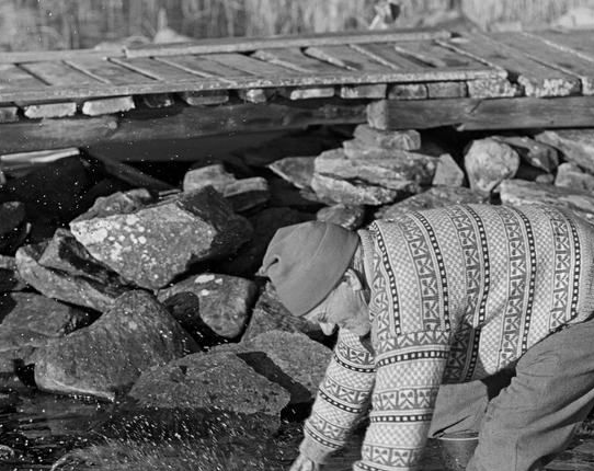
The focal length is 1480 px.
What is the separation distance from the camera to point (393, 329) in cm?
437

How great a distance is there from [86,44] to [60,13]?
5.47ft

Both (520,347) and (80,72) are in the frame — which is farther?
(80,72)

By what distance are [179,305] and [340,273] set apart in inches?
147

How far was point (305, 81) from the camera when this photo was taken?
821cm

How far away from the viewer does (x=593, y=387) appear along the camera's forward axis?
487 centimetres

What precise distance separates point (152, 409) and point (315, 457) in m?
2.21

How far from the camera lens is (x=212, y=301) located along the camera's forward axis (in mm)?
7910

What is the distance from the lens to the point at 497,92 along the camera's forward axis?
8576 mm

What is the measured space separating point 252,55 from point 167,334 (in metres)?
2.16

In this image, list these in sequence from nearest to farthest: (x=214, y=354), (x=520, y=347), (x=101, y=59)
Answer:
(x=520, y=347) < (x=214, y=354) < (x=101, y=59)

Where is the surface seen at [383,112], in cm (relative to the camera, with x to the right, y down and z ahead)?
(48, -70, 849)

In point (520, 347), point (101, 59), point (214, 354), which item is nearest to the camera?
point (520, 347)

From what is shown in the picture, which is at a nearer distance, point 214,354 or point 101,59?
point 214,354

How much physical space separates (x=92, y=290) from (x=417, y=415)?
3786 millimetres

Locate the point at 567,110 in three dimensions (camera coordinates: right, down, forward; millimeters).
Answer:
(1573, -729, 8825)

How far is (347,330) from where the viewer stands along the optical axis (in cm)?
473

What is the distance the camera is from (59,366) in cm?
746

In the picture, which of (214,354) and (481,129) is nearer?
(214,354)

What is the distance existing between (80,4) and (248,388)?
9.98 metres

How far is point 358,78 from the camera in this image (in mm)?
8331

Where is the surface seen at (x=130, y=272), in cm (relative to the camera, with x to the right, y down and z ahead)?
(-90, 20, 796)

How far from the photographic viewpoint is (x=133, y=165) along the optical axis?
29.9 feet
